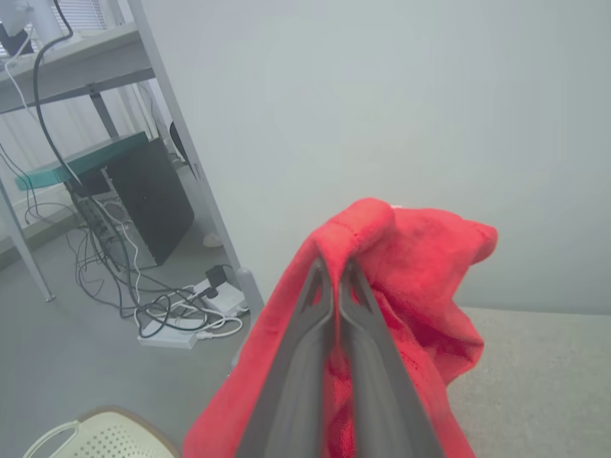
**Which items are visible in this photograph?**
The photograph shows a red cloth held by a gripper, a pale partition, a perforated basket, a desk, a dark computer case, cables and power strips.

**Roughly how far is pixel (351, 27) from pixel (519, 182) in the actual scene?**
13.8 inches.

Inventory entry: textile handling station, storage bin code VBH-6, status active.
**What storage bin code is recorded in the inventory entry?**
The recorded storage bin code is VBH-6.

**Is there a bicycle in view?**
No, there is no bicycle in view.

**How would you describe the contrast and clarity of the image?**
Low in contrast, with a slightly hazy appearance.

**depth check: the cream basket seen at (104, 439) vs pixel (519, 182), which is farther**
The cream basket seen at (104, 439).

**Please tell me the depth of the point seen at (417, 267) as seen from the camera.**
4.7 inches.

